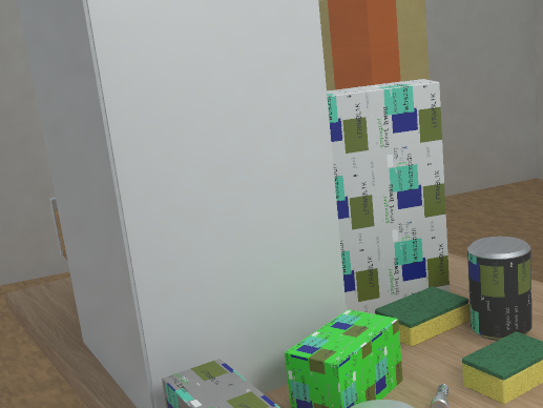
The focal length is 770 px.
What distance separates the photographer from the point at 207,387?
71.9cm

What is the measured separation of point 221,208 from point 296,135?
0.370ft

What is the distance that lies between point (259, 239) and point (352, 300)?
24.3 centimetres

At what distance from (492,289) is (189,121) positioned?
1.328 feet

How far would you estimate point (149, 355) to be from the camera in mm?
780

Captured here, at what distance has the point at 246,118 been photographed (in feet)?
2.570

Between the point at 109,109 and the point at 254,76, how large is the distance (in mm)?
151

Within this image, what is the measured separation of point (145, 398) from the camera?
812mm

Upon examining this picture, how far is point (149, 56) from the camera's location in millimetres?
726

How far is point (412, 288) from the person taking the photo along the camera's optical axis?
40.22 inches

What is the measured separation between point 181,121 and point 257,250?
0.162m

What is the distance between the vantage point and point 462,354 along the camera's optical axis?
88.2cm

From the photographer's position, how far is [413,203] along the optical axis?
3.258 feet

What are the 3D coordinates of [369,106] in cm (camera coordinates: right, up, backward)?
(12.1, 12.1, -95.1)

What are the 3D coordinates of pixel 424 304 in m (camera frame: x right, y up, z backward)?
(0.193, -0.126, -0.959)

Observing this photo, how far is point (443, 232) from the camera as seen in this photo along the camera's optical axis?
1.012 m

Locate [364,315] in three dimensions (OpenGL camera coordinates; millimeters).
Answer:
(102, -123, -838)

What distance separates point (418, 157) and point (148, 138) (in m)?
0.388
